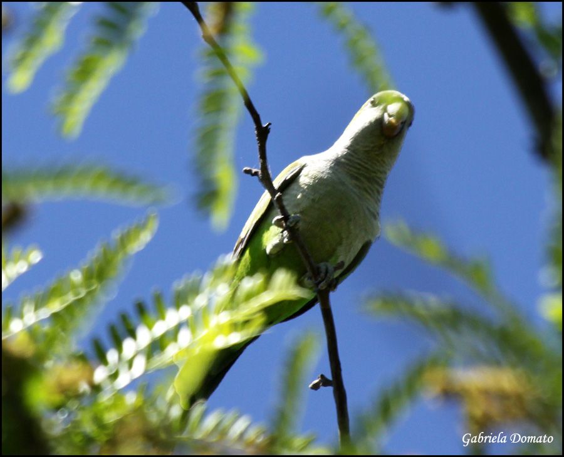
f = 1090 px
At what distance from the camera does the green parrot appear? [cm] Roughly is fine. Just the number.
70

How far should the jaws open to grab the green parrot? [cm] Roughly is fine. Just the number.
8

